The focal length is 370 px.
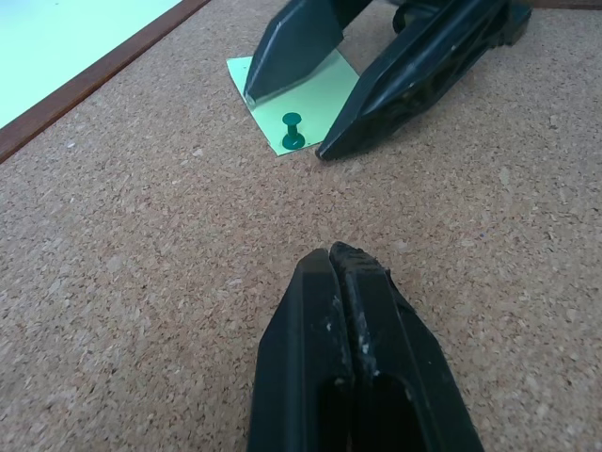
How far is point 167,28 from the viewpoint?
0.221 m

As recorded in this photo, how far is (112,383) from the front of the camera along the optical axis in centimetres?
9.2

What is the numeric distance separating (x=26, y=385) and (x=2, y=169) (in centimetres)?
10.1

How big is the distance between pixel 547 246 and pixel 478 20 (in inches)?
2.85

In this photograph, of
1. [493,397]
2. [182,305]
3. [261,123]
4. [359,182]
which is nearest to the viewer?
[493,397]

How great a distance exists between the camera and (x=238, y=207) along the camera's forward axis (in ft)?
0.410

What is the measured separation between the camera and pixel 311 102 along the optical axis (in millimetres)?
160

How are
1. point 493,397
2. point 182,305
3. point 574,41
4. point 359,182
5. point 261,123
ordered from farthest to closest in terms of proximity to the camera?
point 574,41 → point 261,123 → point 359,182 → point 182,305 → point 493,397

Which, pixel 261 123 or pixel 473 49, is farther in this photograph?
pixel 261 123

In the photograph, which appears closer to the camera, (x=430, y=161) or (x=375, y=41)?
(x=430, y=161)

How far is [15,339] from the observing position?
0.332 ft

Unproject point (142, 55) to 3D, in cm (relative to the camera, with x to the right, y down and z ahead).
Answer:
(-8.9, -9.9, 20.5)

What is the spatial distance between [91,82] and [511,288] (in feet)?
0.679

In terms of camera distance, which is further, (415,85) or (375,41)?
(375,41)

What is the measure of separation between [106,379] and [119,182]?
0.075 m

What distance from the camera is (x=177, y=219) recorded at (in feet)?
0.406

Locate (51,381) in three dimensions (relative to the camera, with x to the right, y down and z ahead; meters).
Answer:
(-0.063, 0.039, 0.093)

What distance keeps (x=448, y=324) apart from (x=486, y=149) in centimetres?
7.2

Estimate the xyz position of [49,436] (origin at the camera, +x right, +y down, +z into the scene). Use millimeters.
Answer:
(-58, 48, 85)

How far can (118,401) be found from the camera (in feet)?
0.291

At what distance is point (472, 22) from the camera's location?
4.44 inches

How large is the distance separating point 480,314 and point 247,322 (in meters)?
0.061

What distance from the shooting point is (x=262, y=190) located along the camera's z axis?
12.9 cm
